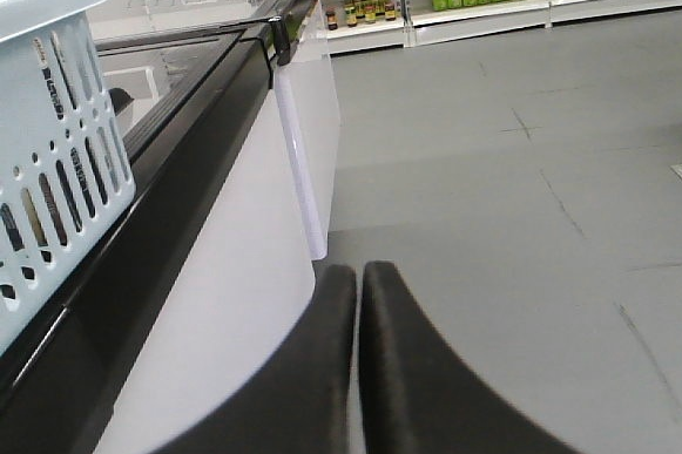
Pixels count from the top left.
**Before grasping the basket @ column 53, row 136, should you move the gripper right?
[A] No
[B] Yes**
[A]

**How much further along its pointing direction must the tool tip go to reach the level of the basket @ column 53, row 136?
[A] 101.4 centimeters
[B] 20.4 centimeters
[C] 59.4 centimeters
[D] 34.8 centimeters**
[B]

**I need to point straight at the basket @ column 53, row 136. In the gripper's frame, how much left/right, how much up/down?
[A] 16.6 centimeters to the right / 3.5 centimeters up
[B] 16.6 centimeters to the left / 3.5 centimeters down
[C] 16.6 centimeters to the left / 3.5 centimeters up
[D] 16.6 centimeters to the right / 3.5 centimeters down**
[B]

